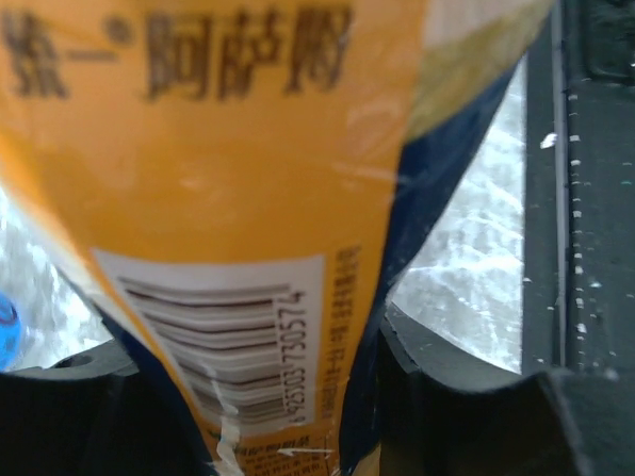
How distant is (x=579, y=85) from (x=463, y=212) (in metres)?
0.15

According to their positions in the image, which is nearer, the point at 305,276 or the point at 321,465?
the point at 305,276

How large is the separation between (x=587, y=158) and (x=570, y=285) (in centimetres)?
10.0

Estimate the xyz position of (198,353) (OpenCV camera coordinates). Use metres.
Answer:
(-0.018, 0.017, 0.061)

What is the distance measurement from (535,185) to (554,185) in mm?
14

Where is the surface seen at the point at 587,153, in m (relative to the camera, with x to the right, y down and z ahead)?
(0.200, -0.062, 0.309)

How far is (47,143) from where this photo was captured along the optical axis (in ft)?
0.14

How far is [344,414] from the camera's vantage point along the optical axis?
0.08 meters

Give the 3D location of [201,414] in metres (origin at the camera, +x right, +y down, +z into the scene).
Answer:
(-0.021, 0.032, 0.075)

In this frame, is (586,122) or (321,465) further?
(586,122)

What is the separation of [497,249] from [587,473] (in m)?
0.27

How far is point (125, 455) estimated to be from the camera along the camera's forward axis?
0.218 feet

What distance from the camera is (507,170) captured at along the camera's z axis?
30.5 centimetres

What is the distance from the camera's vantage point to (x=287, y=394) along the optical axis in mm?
70

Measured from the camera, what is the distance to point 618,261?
0.923ft

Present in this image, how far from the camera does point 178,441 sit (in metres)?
0.09

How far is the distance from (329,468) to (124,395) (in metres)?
0.05

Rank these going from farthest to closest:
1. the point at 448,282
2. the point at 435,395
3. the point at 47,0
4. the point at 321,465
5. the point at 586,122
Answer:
the point at 586,122
the point at 448,282
the point at 321,465
the point at 435,395
the point at 47,0

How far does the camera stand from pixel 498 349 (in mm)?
263

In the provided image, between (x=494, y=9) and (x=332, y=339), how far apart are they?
4.7cm

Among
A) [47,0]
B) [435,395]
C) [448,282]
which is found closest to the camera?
[47,0]

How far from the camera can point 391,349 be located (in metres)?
0.08

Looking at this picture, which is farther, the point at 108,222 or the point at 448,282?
the point at 448,282
